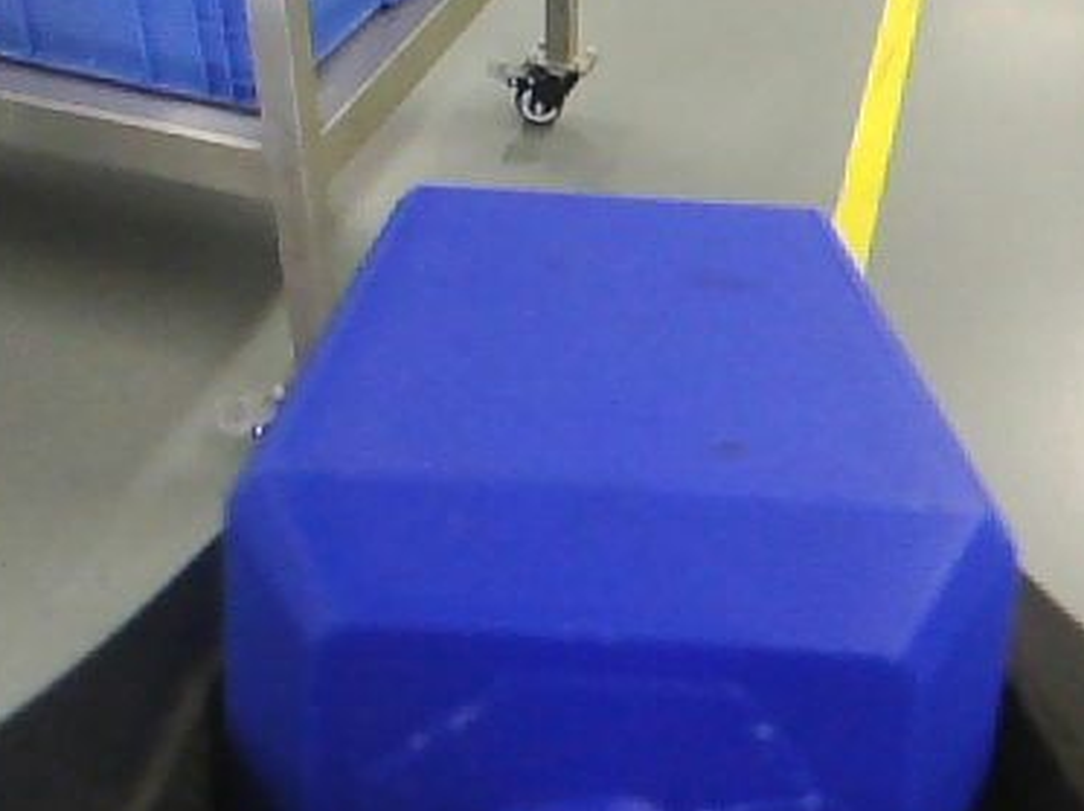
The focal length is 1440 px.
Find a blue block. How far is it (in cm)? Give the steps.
Location: (614, 513)
Opposite edges: (230, 588), (1015, 583)
Apparent size = √((1015 - 230)² + (588 - 583)²) = 785 px
Physical size ≈ 4.7 cm
Distance from the camera = focal length × physical size / apparent size = 1440 × 4.7 / 785 = 8.6 cm
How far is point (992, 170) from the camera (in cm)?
200.6
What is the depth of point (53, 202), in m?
1.88
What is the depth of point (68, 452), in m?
1.52
